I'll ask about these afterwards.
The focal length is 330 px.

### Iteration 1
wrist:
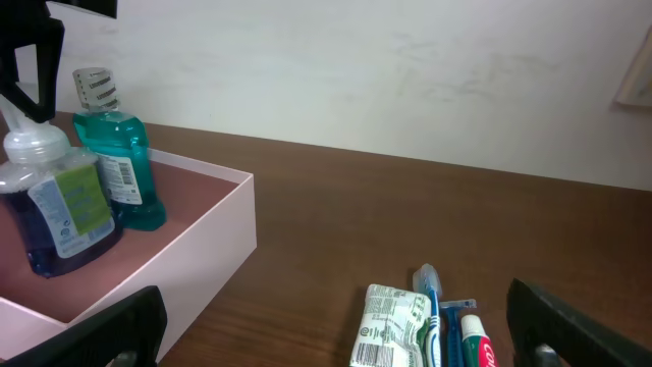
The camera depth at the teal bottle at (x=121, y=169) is 33.2 centimeters.
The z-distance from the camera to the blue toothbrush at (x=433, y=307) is 28.7 centimeters.

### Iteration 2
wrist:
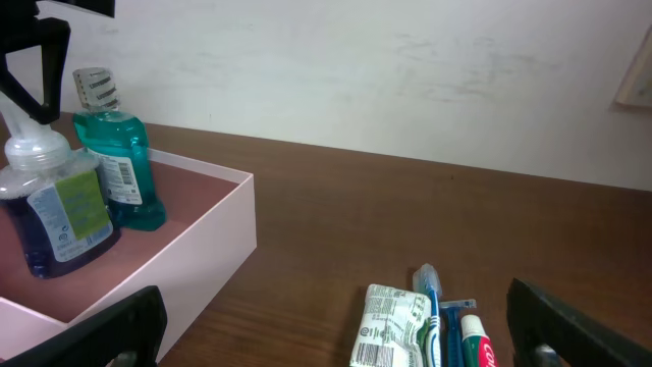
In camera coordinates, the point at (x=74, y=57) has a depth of 64.2 centimeters.
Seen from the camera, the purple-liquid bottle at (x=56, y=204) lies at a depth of 27.7 centimeters.
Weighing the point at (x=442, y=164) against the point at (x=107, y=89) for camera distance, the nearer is the point at (x=107, y=89).

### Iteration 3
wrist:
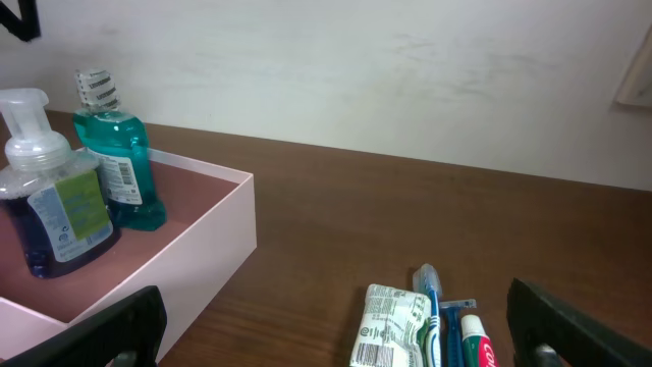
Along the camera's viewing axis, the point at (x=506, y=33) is 49.8 centimeters out.
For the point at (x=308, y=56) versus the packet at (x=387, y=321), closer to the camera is the packet at (x=387, y=321).
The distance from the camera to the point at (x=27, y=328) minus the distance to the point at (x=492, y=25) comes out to -30.5 centimeters.

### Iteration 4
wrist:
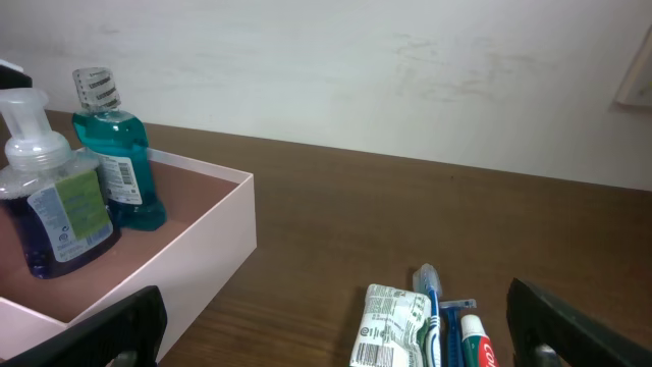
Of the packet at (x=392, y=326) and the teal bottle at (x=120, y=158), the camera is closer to the packet.
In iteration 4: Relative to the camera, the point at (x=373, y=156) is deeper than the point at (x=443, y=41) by 9.3 centimeters.

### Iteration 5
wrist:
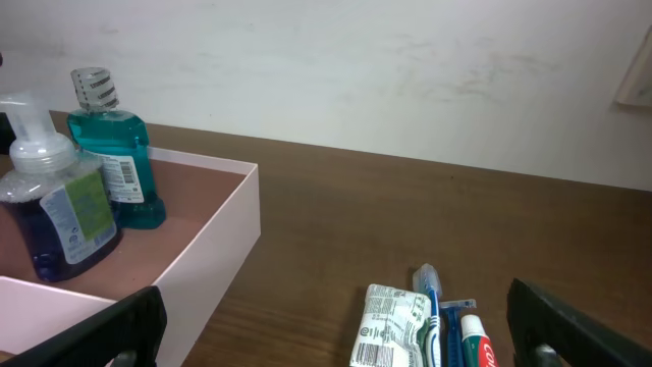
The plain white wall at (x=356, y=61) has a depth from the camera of 55.6 centimeters.
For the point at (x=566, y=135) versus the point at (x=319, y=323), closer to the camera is the point at (x=319, y=323).
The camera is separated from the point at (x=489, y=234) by 42.4 centimeters.
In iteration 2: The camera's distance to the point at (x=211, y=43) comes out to 58.4 centimeters.
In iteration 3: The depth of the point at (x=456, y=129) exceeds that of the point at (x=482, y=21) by 8.1 centimeters.
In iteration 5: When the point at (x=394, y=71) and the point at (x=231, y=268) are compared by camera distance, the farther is the point at (x=394, y=71).
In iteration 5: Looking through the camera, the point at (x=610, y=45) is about 48.2 centimeters away.
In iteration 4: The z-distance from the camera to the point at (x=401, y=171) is 56.4 centimeters.
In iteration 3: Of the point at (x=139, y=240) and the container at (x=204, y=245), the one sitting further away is the point at (x=139, y=240).
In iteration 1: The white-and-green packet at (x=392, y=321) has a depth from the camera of 25.3 centimeters.
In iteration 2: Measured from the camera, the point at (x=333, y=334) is 27.9 centimeters away.
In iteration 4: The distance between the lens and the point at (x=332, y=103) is 59.6 centimeters.
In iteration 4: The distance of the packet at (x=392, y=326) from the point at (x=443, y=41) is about 44.9 centimeters.
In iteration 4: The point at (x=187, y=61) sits 60.7 centimeters from the camera.
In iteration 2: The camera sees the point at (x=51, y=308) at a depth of 28.0 centimeters.
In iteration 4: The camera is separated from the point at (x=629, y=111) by 51.7 centimeters.
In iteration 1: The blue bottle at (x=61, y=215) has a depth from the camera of 28.3 centimeters.
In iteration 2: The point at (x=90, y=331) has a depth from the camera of 6.6 centimeters.
